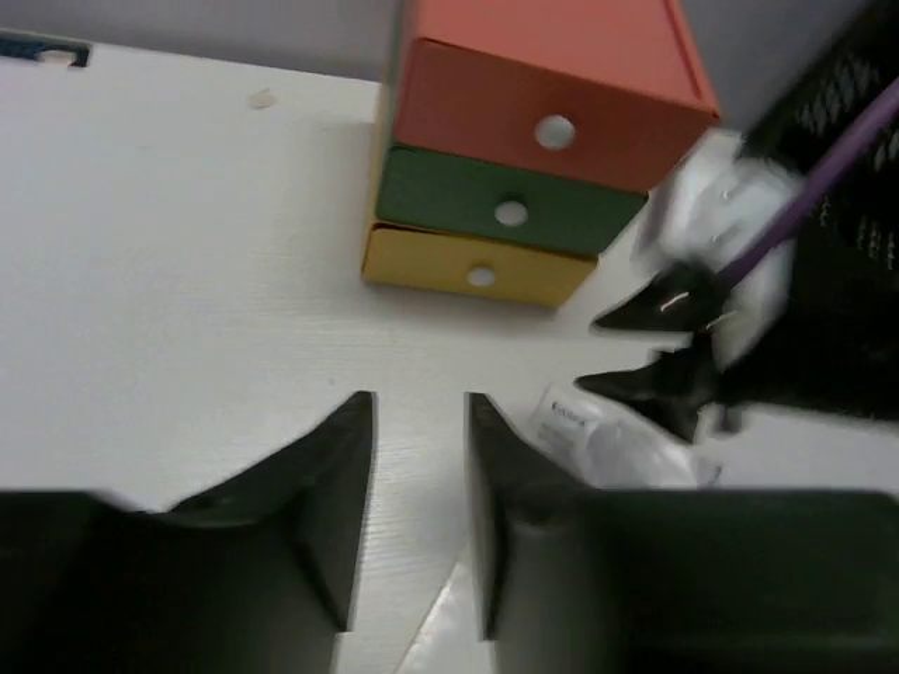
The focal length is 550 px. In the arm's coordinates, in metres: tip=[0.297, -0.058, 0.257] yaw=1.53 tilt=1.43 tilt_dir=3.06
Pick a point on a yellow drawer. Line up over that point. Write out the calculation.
Yellow drawer: at (413, 259)
Going straight down, the gripper lands at: (327, 559)
Error right in the image ≈ 0.038 m
Error up in the image ≈ 0.217 m
Image right, in the arm's axes = (cos(yaw), sin(yaw)) = (cos(1.53), sin(1.53)) = (0.041, 0.999)
Image up, in the arm's axes = (-sin(yaw), cos(yaw)) = (-0.999, 0.041)
Move = error right · image right + error up · image up = 0.038 · (0.041, 0.999) + 0.217 · (-0.999, 0.041) = (-0.215, 0.047) m
Target = tip + move = (0.297, -0.058) + (-0.215, 0.047) = (0.082, -0.011) m
Length of the move = √((-0.215)² + 0.047²) = 0.220 m
Already lined up (within 0.02 m)? 0.220 ≥ 0.02, so no
